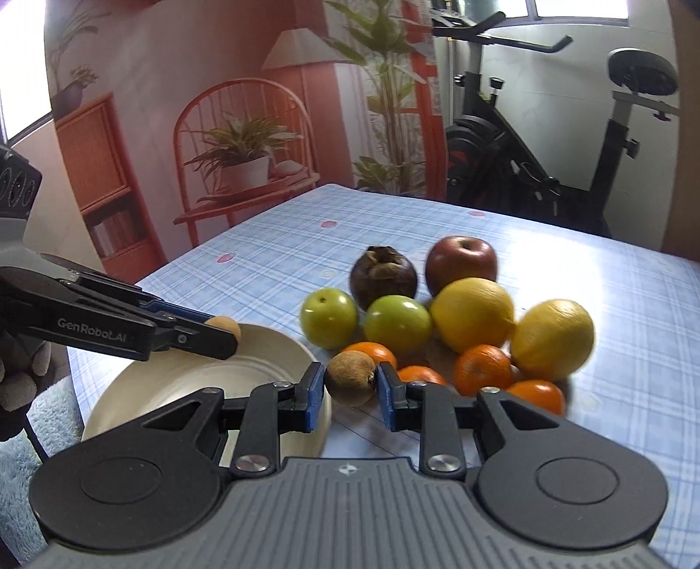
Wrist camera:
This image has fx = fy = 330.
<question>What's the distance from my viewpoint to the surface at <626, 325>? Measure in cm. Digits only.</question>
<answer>20.9</answer>
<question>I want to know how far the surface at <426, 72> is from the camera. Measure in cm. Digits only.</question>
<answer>92.6</answer>
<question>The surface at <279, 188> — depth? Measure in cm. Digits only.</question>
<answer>93.9</answer>
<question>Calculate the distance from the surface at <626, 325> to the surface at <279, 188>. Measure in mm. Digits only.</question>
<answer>920</answer>
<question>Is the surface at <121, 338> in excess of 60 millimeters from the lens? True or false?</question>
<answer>true</answer>
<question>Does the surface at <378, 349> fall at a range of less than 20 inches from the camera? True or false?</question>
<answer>true</answer>
